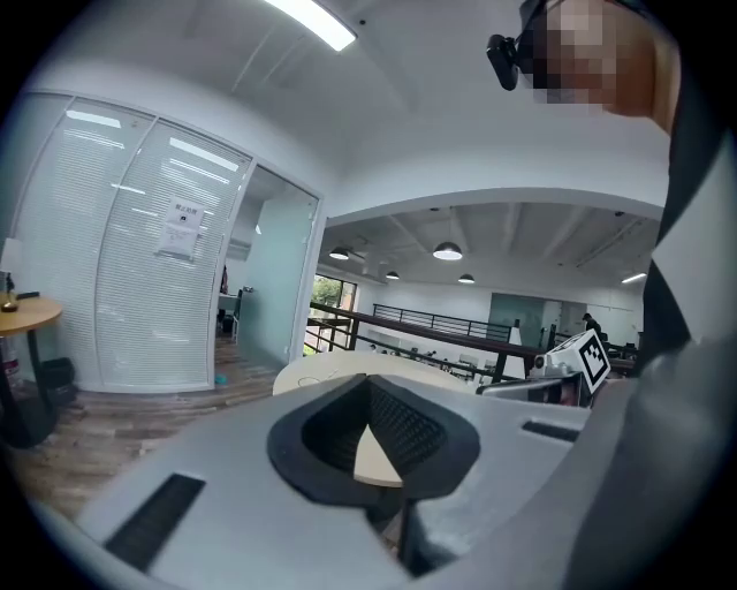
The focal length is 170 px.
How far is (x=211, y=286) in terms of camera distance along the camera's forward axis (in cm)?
125.2

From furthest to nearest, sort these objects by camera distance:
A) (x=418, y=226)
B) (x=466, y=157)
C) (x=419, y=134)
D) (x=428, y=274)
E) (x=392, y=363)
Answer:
(x=428, y=274)
(x=418, y=226)
(x=419, y=134)
(x=466, y=157)
(x=392, y=363)

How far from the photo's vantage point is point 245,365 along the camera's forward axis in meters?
1.958

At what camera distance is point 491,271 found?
5.668 metres

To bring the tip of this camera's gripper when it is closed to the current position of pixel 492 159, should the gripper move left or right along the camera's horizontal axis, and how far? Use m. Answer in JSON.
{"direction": "right", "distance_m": 1.046}

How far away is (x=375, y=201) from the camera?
5.780ft

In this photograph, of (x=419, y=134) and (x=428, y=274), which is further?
(x=428, y=274)

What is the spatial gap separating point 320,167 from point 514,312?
7.366m

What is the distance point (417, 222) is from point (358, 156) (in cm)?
303.4

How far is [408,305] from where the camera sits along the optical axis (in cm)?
754.9

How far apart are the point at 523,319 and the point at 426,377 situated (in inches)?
271.73

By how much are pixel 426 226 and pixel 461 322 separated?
13.175 ft

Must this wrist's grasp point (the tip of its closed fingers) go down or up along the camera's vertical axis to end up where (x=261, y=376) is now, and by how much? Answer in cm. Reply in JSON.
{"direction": "down", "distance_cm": 98.3}

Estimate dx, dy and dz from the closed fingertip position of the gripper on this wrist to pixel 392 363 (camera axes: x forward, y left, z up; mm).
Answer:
(962, -147, -407)

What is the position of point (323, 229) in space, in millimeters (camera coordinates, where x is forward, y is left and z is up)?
(2130, 582, 810)

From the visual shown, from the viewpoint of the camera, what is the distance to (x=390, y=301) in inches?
314.87

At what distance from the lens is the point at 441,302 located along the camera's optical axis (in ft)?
22.386

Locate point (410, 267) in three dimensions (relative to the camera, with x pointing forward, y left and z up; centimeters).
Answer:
(731.8, -182.3, 106.7)

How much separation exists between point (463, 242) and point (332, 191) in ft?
15.461

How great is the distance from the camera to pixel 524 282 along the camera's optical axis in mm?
5001

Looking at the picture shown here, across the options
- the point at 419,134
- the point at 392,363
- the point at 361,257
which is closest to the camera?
the point at 392,363

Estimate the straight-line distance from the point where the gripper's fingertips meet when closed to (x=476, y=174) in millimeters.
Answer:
1734

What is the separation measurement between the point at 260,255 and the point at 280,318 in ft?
3.017

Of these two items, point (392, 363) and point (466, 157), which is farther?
point (466, 157)

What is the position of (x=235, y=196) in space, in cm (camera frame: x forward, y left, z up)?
(127.6, 124.7, 90.6)

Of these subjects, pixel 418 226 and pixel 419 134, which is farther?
pixel 418 226

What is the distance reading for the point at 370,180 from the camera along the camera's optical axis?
6.112 feet
